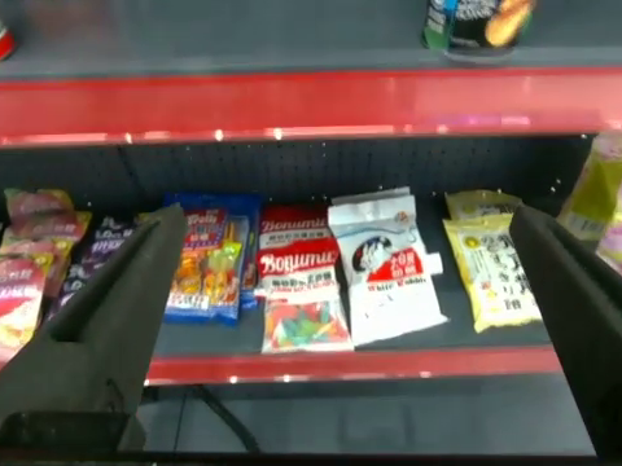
From where the picture was taken, point (590, 95) is about 27 centimetres away.
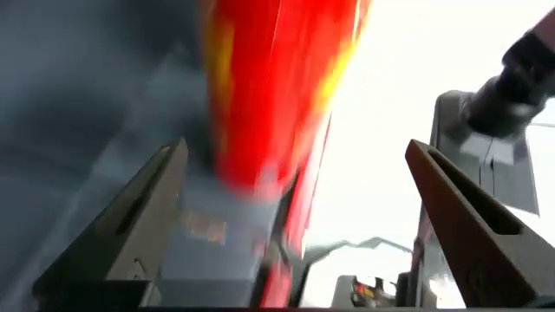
From where the picture was taken, point (146, 48) is about 26 centimetres away.
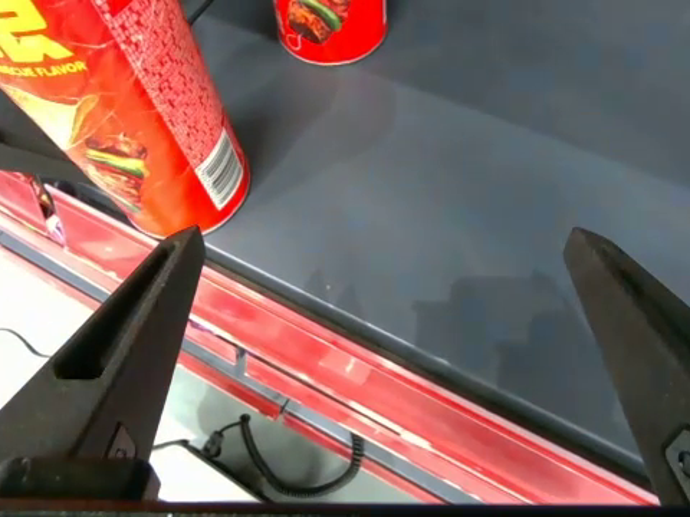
From where the picture was taken, point (440, 239) is about 23 centimetres away.
